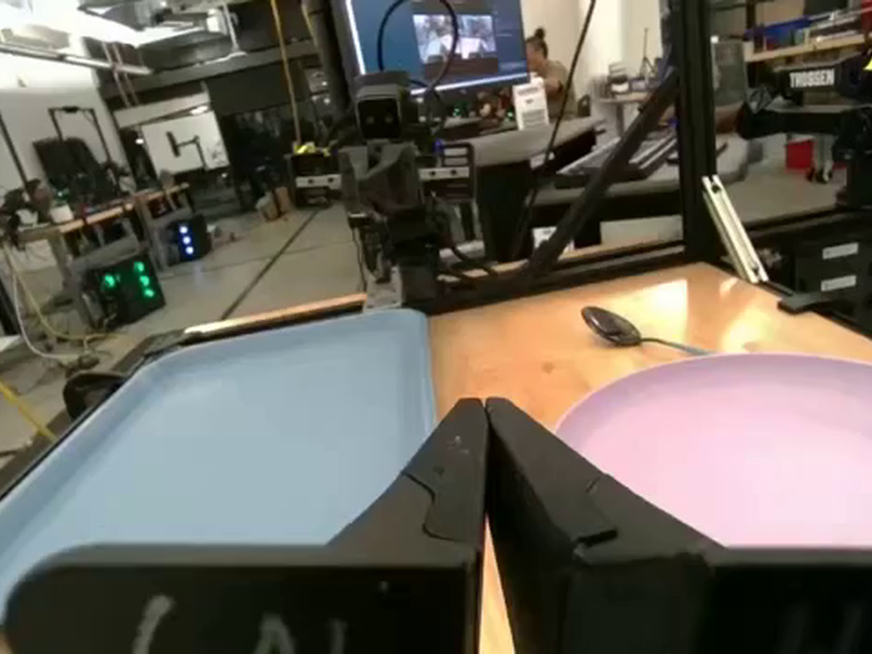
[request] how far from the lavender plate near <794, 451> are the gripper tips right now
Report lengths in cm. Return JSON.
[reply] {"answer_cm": 35.1}
